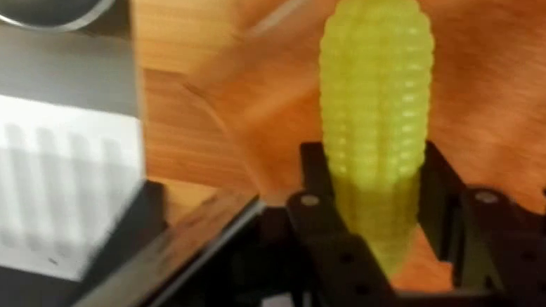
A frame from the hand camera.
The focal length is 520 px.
How far apart, point to point, are point (362, 134) and the pale tag seen at (282, 12) (cm)? Round it.
9
If you stretched a string from point (153, 280) straight to point (275, 223), how long would it be (cm)? Round it.
4
Find the depth of point (275, 223). Give it in cm. Round it.
13
in the picture how much farther away point (34, 232) is than point (362, 134)
Give it in cm. Round it.
18
point (147, 208) or the pale tag seen at (282, 12) nearer to camera
pale tag seen at (282, 12)
which is nearer, point (153, 280) or point (29, 71)
point (153, 280)
Find the distance between point (76, 5) and the camera. Give it in cm. Round it.
30
Work out how far point (34, 232) is from point (29, 71). Give it in cm. Round it.
10
